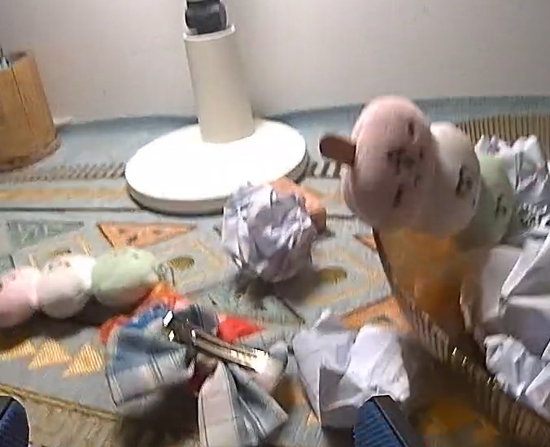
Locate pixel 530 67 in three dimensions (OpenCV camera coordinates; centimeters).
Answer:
(24.5, -14.9, 41.6)

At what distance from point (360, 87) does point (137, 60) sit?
0.778 ft

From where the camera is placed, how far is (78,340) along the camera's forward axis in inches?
10.75

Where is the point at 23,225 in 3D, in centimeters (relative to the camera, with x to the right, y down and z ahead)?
(-22.0, -0.1, 40.2)

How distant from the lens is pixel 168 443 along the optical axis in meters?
0.210

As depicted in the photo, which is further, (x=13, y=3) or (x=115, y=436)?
(x=13, y=3)

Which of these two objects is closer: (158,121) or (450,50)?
(450,50)

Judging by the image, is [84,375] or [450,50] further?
[450,50]

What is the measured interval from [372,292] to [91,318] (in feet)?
0.557

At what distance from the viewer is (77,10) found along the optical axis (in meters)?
0.490

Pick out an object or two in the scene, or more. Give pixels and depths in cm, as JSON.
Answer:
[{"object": "woven basket", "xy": [547, 440], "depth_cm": 12.6}]

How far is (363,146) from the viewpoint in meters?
0.194

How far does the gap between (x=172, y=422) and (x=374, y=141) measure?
155 millimetres

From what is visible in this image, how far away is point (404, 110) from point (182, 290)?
178mm

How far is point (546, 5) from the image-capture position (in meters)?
0.381

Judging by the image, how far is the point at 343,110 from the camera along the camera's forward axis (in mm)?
489

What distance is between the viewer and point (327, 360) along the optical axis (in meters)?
0.214

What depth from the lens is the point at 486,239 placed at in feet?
0.758
